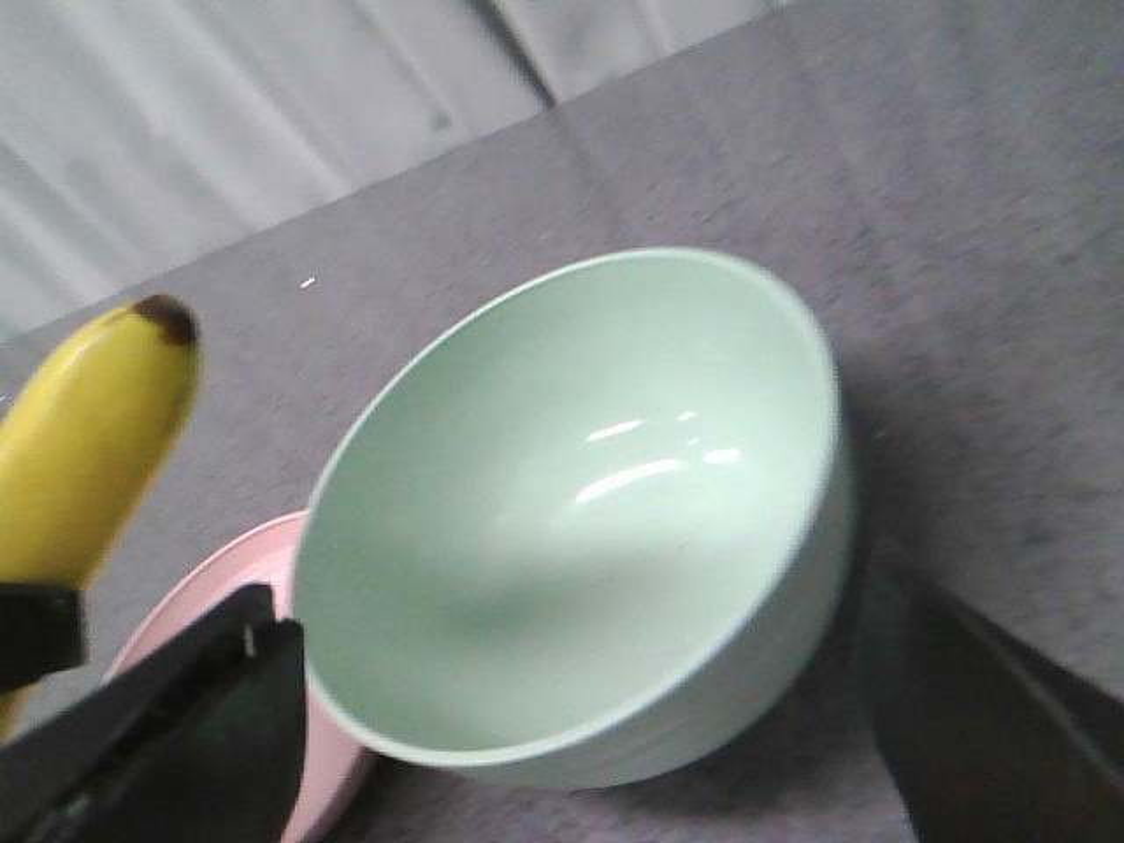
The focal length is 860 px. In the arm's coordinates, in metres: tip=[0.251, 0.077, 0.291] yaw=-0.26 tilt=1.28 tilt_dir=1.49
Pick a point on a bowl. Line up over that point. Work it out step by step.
Bowl: at (580, 510)
Going straight down, the gripper lands: below the picture
Gap right in the picture ≈ -0.083 m
Gap up in the picture ≈ 0.182 m
Picture right, in the arm's axes = (cos(yaw), sin(yaw)) = (cos(-0.26), sin(-0.26)) = (0.966, -0.257)
Picture up, in the arm's axes = (-sin(yaw), cos(yaw)) = (0.257, 0.966)
Move = gap right × picture right + gap up × picture up = -0.083 × (0.966, -0.257) + 0.182 × (0.257, 0.966) = (-0.033, 0.197) m
New position = tip + move = (0.251, 0.077) + (-0.033, 0.197) = (0.218, 0.274) m
Distance to move = √((-0.033)² + 0.197²) = 0.200 m
Lined up before the move (within 0.02 m)? 0.200 ≥ 0.02, so no
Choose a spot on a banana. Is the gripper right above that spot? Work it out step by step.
Banana: at (88, 441)
Going straight down, the gripper lands: below the picture
Gap right in the picture ≈ -0.121 m
Gap up in the picture ≈ 0.086 m
Picture right, in the arm's axes = (cos(yaw), sin(yaw)) = (cos(-0.26), sin(-0.26)) = (0.966, -0.257)
Picture up, in the arm's axes = (-sin(yaw), cos(yaw)) = (0.257, 0.966)
Move = gap right × picture right + gap up × picture up = -0.121 × (0.966, -0.257) + 0.086 × (0.257, 0.966) = (-0.095, 0.114) m
New position = tip + move = (0.251, 0.077) + (-0.095, 0.114) = (0.156, 0.191) m
Distance to move = √((-0.095)² + 0.114²) = 0.148 m
Lined up (within 0.02 m)? 0.148 ≥ 0.02, so no
